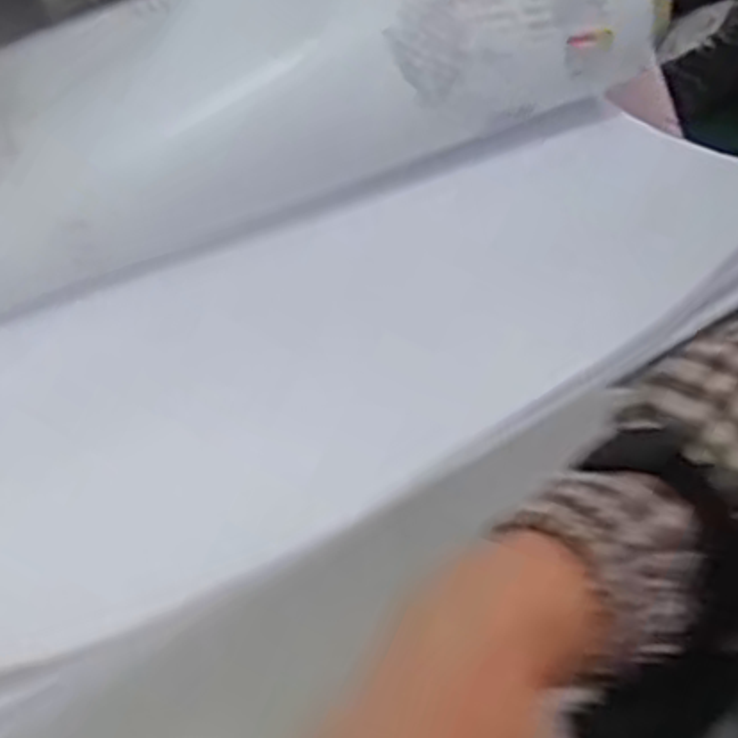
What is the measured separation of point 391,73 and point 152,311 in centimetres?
18.3

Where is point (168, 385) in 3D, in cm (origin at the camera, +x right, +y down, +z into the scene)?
(-10.7, 0.9, 60.4)

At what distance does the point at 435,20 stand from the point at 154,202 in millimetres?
183

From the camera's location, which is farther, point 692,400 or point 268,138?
point 268,138

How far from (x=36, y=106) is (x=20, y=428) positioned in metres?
0.182

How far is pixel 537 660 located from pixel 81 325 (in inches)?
14.75

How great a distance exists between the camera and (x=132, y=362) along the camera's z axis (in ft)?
1.973

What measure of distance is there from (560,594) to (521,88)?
40.6cm

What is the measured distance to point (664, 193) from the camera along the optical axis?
62.0 centimetres

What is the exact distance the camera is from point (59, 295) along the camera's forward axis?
0.598 meters

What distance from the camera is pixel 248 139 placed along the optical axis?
617 mm

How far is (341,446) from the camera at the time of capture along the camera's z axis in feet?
1.987

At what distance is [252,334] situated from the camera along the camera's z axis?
1.989 feet

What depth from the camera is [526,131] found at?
25.59 inches

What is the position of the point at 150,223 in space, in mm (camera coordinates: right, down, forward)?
(-117, -78, 609)

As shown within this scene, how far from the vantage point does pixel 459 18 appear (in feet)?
2.032

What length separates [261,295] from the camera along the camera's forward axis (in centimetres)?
60.6

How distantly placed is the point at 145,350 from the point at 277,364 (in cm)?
7.0

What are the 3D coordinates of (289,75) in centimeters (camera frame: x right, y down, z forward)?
(-4.3, -16.1, 62.3)

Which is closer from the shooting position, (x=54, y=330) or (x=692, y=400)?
(x=692, y=400)
